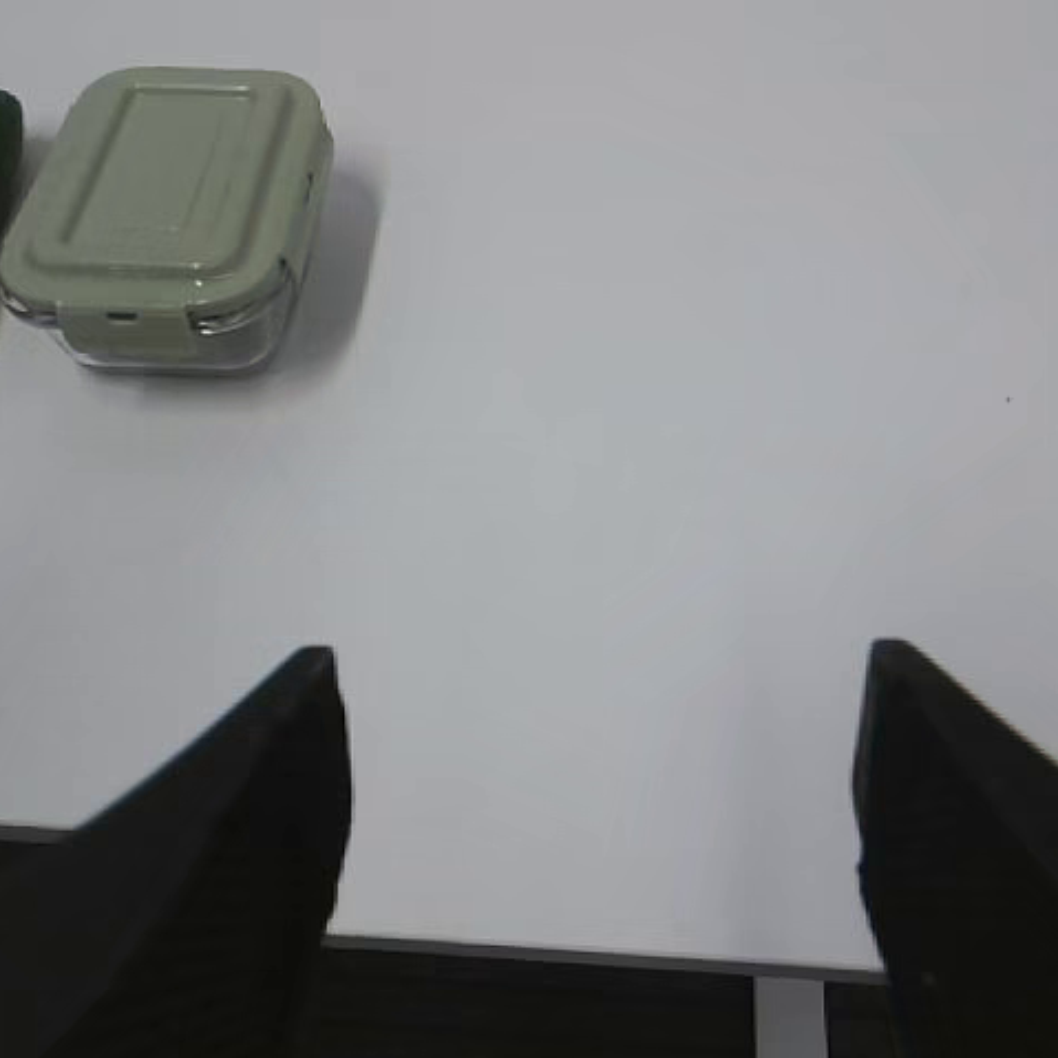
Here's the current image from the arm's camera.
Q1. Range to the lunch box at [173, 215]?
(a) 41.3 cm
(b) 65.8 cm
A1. (a)

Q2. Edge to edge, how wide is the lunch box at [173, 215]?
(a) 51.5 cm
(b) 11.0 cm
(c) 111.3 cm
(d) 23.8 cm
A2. (b)

